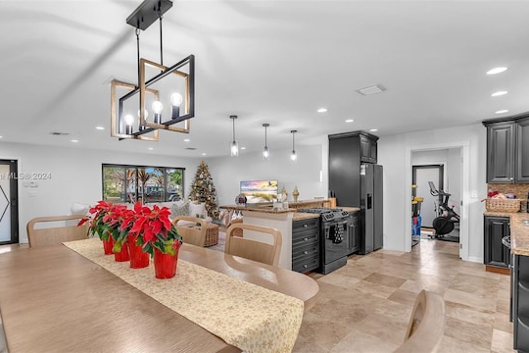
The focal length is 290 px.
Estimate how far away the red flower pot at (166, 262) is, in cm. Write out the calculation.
Opposite edges: (179, 246), (156, 278)
Physical size ≈ 18.1 cm
Size in pixels = √((179 − 156)² + (278 − 246)²) = 39 px
Depth = focal length × physical size ÷ size in pixels = 290 × 18.1 ÷ 39 = 134.6 cm
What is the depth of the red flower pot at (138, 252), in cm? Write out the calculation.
Opposite edges: (134, 239), (134, 268)
Physical size ≈ 15.2 cm
Size in pixels = 268 − 239 = 29 px
Depth = focal length × physical size ÷ size in pixels = 290 × 15.2 ÷ 29 = 152.0 cm
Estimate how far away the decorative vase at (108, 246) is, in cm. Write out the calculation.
Opposite edges: (108, 235), (110, 254)
Physical size ≈ 11.9 cm
Size in pixels = √((110 − 108)² + (254 − 235)²) = 19 px
Depth = focal length × physical size ÷ size in pixels = 290 × 11.9 ÷ 19 = 181.6 cm
